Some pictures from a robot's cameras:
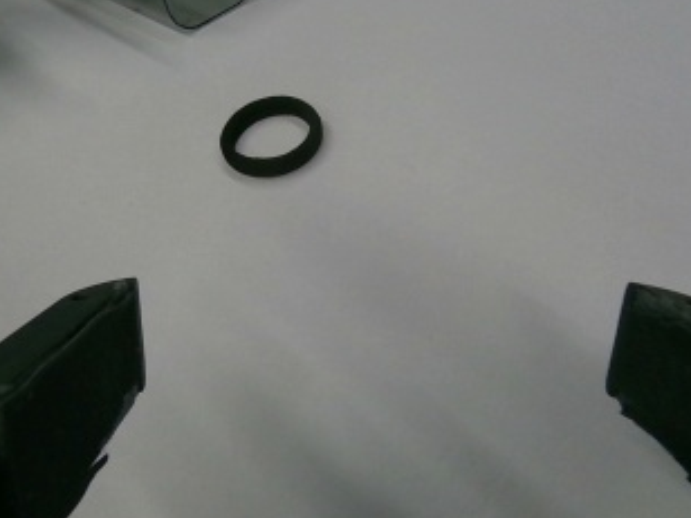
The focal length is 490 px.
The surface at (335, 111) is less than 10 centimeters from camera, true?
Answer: no
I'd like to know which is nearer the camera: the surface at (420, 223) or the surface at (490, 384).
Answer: surface at (490, 384)
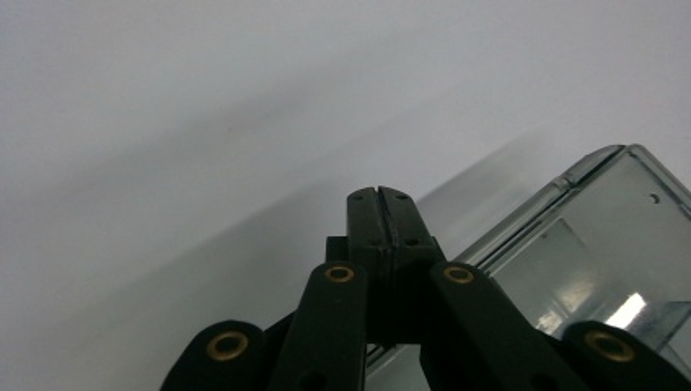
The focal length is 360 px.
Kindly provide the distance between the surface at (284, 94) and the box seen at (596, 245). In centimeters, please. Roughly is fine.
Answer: 15
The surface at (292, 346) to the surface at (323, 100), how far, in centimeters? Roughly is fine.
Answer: 13
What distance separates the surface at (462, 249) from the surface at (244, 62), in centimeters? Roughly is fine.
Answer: 13
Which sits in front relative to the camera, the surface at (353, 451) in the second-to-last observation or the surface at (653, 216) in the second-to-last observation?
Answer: surface at (353, 451) in the second-to-last observation
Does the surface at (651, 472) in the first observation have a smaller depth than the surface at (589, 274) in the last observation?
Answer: yes
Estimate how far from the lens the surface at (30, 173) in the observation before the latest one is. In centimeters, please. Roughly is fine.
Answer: 22
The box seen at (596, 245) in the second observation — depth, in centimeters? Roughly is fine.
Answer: 15
